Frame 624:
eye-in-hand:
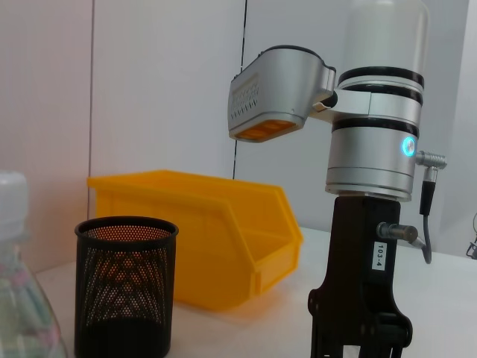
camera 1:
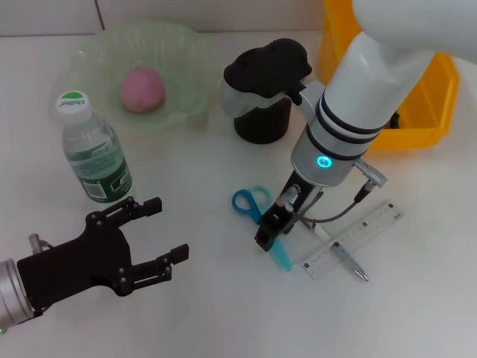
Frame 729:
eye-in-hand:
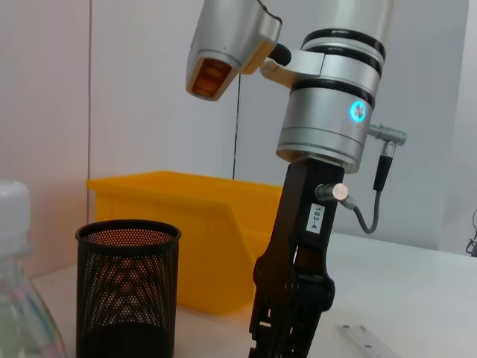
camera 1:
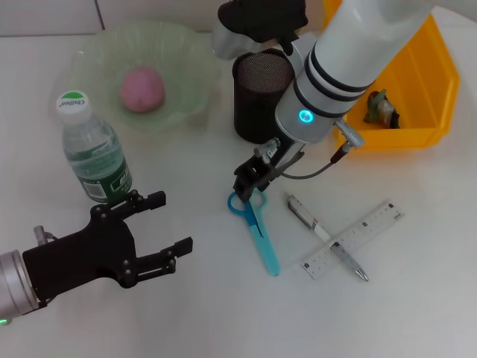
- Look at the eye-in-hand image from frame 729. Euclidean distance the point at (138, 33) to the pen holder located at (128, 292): 42cm
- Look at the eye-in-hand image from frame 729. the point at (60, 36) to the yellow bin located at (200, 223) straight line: 27cm
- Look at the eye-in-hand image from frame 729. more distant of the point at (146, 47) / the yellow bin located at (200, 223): The point at (146, 47)
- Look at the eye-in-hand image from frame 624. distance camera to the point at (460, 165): 221cm
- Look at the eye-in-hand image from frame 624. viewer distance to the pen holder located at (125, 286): 35cm
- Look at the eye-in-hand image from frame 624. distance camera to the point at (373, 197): 29cm
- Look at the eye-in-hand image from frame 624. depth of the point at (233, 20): 86cm
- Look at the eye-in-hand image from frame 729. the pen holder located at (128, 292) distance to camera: 34cm
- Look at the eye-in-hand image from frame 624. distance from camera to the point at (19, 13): 48cm
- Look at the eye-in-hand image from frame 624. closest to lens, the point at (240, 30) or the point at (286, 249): The point at (286, 249)
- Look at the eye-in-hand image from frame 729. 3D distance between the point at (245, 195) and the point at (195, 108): 28cm
